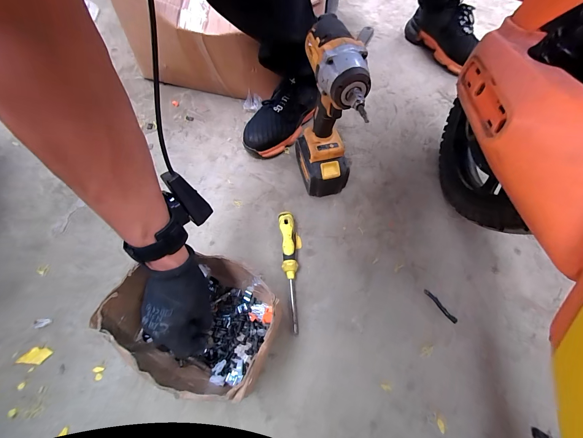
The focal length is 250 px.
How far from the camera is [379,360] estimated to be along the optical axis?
0.371 m

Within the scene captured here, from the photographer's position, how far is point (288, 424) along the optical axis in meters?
0.337

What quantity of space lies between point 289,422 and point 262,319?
134 millimetres

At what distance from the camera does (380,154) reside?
0.565 meters

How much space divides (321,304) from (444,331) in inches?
7.54

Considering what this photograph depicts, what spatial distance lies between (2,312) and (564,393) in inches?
27.08

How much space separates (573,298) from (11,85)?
0.416 meters

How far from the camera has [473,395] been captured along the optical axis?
1.169ft

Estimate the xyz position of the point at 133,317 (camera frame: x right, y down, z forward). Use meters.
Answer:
(-0.227, 0.141, 0.365)

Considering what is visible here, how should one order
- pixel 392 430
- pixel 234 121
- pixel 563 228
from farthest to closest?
pixel 234 121, pixel 392 430, pixel 563 228

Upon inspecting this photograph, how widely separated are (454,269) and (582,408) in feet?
0.958

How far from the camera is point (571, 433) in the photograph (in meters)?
0.169

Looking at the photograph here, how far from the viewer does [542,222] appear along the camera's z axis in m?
0.231

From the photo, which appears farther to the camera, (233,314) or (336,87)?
(233,314)

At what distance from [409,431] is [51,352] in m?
0.522

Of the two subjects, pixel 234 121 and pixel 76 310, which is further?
pixel 234 121

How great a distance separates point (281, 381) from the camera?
0.365 metres

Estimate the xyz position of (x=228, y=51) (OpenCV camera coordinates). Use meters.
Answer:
(-0.130, -0.343, 0.522)

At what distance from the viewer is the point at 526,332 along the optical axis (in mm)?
389

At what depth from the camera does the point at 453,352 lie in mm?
379

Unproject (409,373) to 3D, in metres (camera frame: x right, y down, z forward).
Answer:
(0.169, 0.221, 0.365)

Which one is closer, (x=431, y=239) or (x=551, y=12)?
(x=551, y=12)

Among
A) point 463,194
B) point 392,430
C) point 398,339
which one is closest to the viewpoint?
point 392,430
